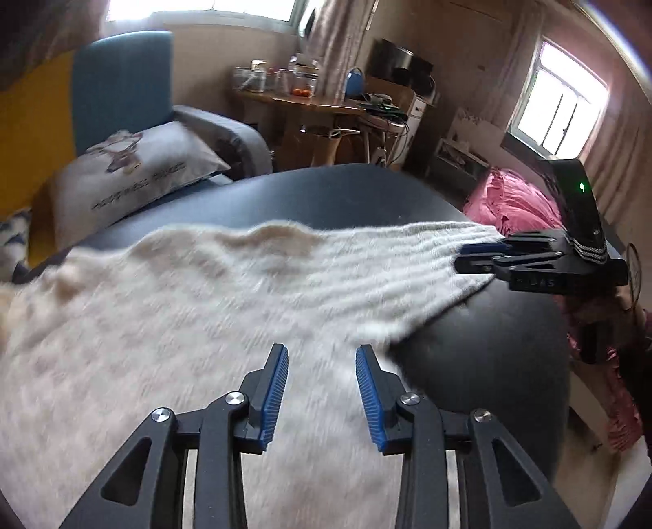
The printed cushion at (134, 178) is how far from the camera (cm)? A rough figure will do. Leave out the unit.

45

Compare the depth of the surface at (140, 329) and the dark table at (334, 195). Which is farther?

dark table at (334, 195)

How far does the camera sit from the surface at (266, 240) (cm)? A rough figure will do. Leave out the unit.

21

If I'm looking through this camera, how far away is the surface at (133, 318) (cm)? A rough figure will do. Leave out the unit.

14

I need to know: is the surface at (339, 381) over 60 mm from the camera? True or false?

True

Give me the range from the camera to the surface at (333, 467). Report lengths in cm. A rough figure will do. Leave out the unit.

11

